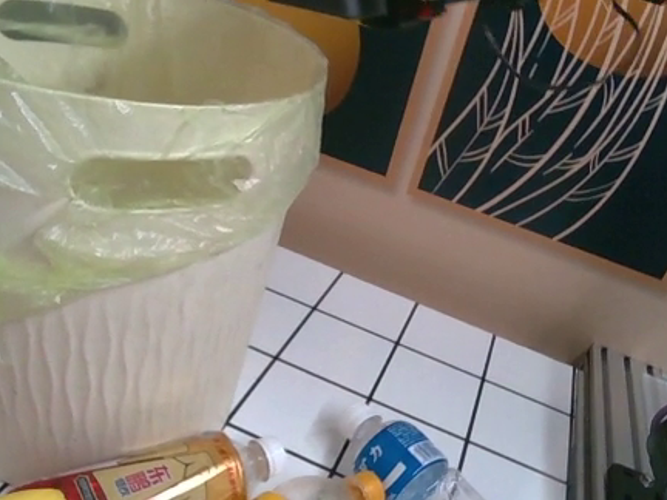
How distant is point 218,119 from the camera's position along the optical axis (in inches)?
11.58

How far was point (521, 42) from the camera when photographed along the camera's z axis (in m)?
0.650

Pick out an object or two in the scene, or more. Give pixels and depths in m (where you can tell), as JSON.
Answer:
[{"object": "clear liner", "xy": [28, 258]}, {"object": "red label", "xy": [152, 488], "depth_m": 0.372}]

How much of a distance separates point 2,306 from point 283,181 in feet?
0.517

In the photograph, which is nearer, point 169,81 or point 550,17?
point 169,81

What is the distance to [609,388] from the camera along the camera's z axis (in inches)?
26.70

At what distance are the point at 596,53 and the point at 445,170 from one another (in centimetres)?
20.3

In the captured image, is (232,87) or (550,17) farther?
(550,17)

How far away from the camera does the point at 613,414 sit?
2.093ft

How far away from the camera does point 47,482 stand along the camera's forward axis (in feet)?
1.181

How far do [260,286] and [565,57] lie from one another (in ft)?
1.417

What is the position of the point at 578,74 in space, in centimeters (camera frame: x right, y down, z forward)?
(25.7, -18.3, 64.3)

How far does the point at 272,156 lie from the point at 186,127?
0.175 ft

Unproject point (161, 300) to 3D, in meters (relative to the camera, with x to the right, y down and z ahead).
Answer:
(-0.095, 0.028, 0.341)

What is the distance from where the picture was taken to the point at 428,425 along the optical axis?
565mm

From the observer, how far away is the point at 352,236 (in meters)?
0.811

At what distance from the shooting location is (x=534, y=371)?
0.676 meters

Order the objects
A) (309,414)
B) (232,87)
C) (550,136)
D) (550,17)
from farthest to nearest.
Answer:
(550,136) > (550,17) > (309,414) > (232,87)
